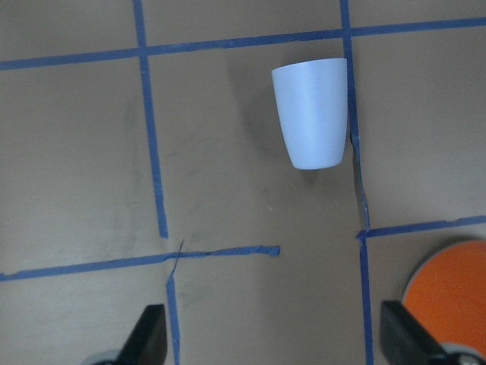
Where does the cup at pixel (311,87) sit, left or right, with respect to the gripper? Right!
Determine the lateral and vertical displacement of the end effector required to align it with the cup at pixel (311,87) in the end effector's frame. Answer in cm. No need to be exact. 5 cm right, 13 cm up.
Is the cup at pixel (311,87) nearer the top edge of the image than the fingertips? Yes.
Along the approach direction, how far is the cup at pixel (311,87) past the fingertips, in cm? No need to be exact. 20 cm forward.
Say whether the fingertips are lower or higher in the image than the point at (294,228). Lower.
